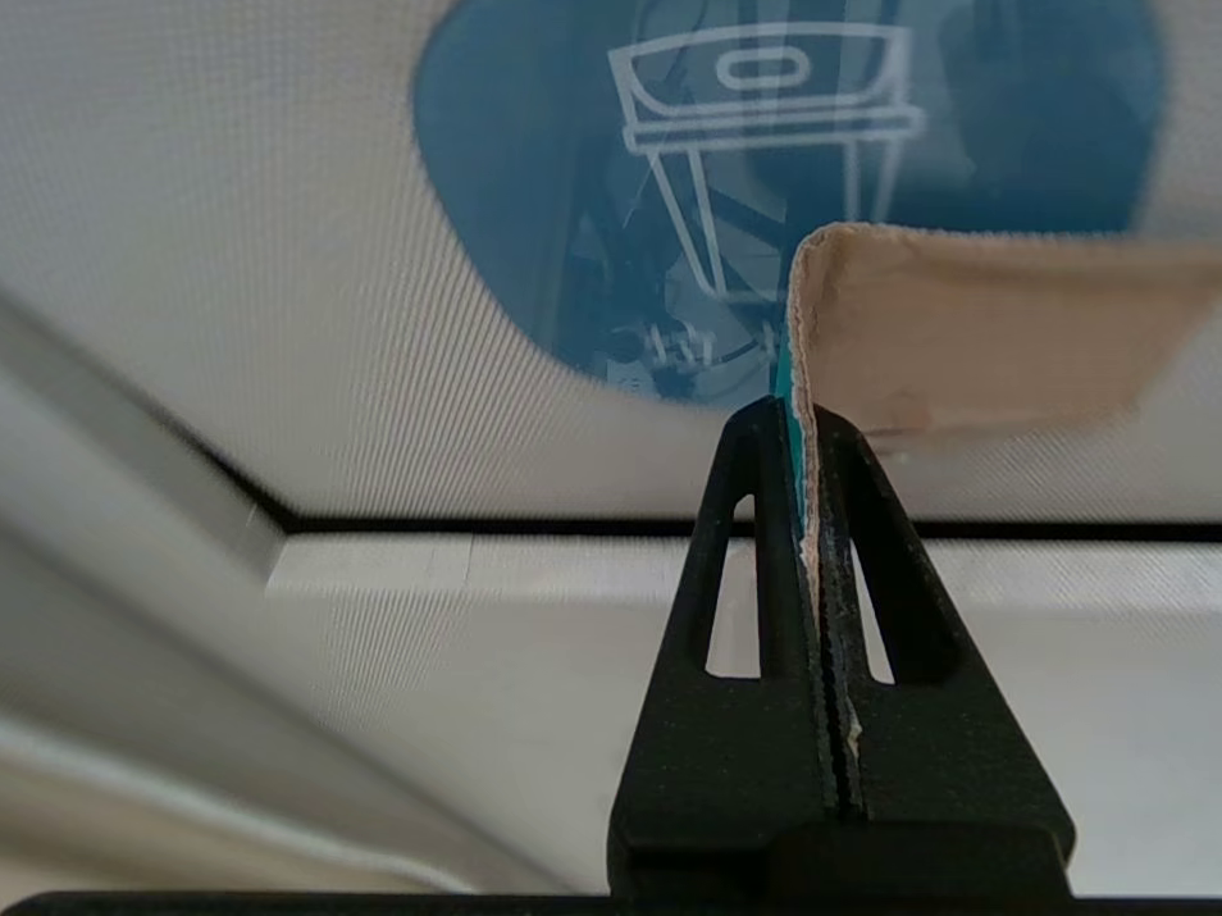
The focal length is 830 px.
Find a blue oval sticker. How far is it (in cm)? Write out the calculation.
Location: (538, 185)
Edge pixels: (441, 199), (1139, 199)
Span in pixels = 1139 - 441 = 698 px
Physical span ≈ 9.5 cm
Distance = focal length × physical span / span in pixels = 830 × 9.5 / 698 = 11.3 cm
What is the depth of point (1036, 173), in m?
0.106
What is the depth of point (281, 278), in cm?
12.9
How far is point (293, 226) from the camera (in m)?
0.120
